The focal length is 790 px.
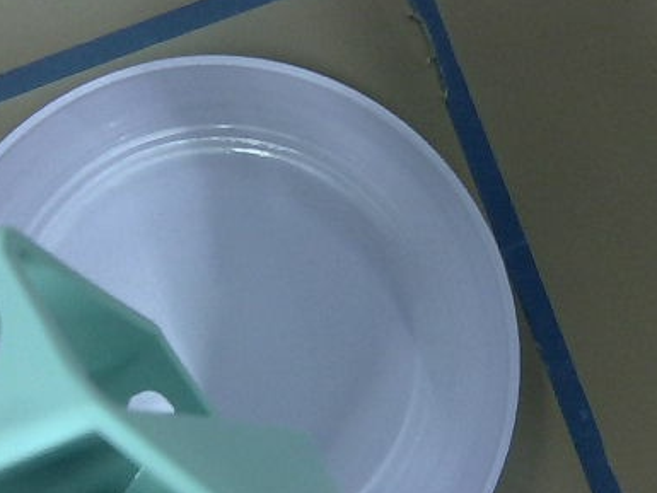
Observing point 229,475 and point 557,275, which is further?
point 557,275

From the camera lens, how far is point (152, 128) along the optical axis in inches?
10.86

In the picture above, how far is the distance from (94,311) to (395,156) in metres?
0.14

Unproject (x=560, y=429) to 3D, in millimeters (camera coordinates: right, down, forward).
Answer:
(82, 65, 281)

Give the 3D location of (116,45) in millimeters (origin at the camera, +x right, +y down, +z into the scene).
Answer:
(-78, -74, 291)

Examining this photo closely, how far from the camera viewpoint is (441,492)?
264mm

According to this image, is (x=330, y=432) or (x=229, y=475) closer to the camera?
(x=229, y=475)

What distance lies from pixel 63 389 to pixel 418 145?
185 mm

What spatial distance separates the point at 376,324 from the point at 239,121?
0.279 feet

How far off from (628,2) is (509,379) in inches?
5.68

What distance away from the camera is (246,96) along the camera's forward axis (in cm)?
27.2

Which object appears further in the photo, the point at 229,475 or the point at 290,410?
the point at 290,410

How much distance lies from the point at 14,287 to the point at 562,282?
0.703ft

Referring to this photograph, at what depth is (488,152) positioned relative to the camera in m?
0.29

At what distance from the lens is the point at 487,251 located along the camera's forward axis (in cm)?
26.1

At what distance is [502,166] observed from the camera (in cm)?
28.8

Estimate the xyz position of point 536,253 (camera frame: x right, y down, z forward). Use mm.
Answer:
(74, 3, 286)

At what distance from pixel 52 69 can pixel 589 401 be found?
228 millimetres

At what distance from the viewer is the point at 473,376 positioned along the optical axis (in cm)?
26.6

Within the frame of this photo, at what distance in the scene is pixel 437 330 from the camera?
0.27 m

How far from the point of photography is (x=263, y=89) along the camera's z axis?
0.27m
